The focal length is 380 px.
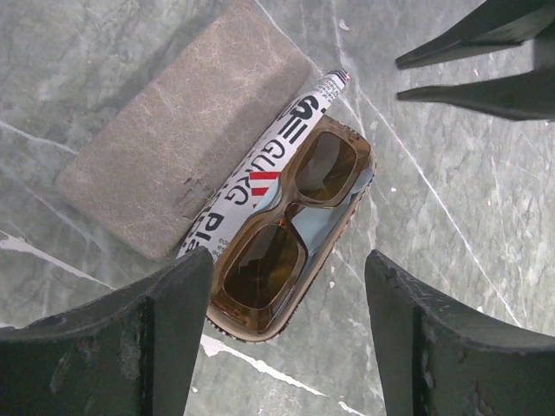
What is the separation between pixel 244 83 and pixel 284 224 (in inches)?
3.48

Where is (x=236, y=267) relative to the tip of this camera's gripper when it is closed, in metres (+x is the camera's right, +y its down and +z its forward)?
(-0.028, 0.016, 0.071)

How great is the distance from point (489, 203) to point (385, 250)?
0.418 ft

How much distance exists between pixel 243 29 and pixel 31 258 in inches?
7.05

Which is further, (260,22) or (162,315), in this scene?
(260,22)

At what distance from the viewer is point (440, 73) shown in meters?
0.34

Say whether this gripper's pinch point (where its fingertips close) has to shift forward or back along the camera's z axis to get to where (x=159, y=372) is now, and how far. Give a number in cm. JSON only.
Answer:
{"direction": "back", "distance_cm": 5.2}

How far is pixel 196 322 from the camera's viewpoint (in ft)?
0.42

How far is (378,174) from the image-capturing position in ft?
0.96

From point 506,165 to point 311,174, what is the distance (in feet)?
0.74

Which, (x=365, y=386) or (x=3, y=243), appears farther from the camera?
(x=365, y=386)

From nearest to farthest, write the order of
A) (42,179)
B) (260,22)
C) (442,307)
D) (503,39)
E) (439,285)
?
(442,307) → (503,39) → (42,179) → (260,22) → (439,285)

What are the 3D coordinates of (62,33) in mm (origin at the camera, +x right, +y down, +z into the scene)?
(-128, -104, 231)

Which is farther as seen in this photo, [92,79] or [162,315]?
[92,79]

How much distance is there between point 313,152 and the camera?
26.0 cm

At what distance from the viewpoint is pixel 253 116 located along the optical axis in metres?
0.23

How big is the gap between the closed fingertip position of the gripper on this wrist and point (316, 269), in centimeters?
8.6

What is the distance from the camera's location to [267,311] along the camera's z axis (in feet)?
0.71

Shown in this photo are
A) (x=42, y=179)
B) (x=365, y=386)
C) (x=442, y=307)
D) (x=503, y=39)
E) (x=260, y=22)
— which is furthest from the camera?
(x=365, y=386)

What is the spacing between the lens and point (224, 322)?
0.696ft

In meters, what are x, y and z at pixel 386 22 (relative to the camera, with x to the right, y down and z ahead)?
(0.096, -0.163, 0.322)

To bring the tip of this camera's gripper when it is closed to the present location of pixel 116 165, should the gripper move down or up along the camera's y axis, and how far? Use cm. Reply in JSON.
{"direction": "up", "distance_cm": 4.0}

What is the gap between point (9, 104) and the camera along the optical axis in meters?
0.22

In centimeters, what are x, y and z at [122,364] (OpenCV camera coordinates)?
(-3.1, 3.2, 7.7)

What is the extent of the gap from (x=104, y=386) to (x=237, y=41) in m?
0.21

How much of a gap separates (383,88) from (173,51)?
0.17 meters

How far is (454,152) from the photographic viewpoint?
1.072 feet
